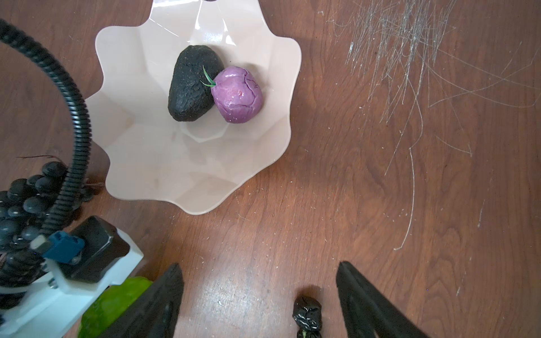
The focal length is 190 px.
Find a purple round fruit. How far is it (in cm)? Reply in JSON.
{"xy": [237, 93], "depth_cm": 19.8}
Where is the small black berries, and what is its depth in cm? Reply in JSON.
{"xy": [37, 204], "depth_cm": 22.1}
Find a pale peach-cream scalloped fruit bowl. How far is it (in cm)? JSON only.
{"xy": [146, 163], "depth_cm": 23.3}
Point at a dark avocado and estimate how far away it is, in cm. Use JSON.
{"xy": [193, 84], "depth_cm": 21.4}
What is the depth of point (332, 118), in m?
0.251
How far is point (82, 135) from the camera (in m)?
0.117
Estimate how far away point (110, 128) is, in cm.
22.7
